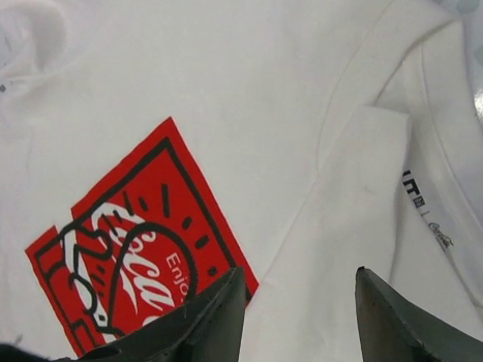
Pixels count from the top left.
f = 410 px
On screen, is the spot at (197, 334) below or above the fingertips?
below
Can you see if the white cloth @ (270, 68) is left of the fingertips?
yes
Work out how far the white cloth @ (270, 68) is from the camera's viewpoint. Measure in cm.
23.8 centimetres
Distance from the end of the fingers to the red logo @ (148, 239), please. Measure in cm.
20.9 centimetres
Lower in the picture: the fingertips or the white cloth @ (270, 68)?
the fingertips
